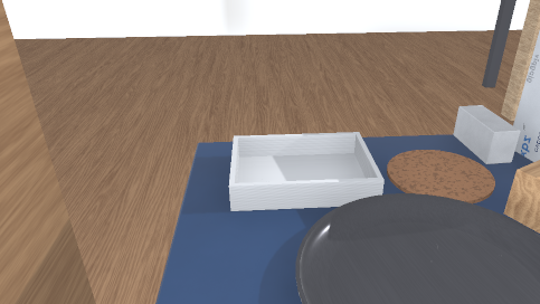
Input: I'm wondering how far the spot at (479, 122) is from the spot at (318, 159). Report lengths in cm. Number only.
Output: 18
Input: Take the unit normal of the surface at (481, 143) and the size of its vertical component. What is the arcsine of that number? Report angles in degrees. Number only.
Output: 0
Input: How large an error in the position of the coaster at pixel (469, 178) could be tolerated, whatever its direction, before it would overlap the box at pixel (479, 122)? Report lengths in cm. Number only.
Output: 1
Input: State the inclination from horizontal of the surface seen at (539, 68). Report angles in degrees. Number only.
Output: 90
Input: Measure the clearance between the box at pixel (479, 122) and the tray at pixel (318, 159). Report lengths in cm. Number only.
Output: 13
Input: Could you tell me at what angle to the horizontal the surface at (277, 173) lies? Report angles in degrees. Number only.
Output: 0
